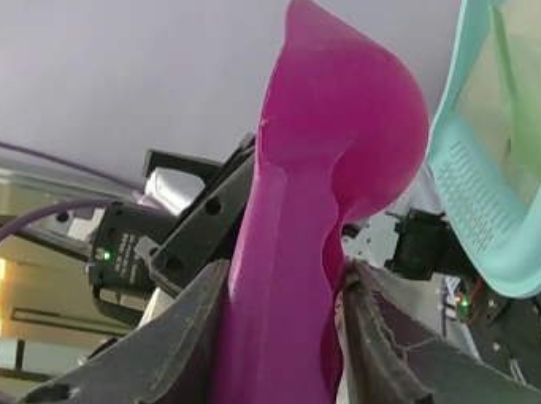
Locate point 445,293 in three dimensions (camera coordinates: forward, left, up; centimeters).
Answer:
(88.7, -25.3, -13.3)

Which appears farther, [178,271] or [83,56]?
[83,56]

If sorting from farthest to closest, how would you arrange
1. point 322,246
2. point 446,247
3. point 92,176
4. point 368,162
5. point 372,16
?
1. point 92,176
2. point 372,16
3. point 446,247
4. point 368,162
5. point 322,246

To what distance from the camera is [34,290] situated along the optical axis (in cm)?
587.0

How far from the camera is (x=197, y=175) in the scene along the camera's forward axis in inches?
25.02

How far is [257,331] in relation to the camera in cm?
11.0

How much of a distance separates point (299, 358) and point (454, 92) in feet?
2.35

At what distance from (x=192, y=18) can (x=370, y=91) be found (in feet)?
2.66

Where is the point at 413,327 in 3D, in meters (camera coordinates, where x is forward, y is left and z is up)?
(0.100, -0.023, -0.020)

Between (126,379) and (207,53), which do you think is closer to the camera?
(126,379)

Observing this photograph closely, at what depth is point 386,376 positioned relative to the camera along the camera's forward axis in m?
0.08

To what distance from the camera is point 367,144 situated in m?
0.17

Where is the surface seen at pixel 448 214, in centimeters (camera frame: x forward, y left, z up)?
(74.8, -21.7, -1.6)

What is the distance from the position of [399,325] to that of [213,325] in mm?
31

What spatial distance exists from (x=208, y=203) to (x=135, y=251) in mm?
105

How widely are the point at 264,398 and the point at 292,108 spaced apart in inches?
3.44

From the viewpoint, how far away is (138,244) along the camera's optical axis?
14.57 inches

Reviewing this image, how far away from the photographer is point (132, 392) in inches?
2.94

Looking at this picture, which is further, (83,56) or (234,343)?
(83,56)

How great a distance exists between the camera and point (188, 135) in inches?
41.49

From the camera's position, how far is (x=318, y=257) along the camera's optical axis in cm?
13.0

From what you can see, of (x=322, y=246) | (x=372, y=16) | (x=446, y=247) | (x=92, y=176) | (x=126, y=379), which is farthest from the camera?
(x=92, y=176)

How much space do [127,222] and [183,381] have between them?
1.010 feet
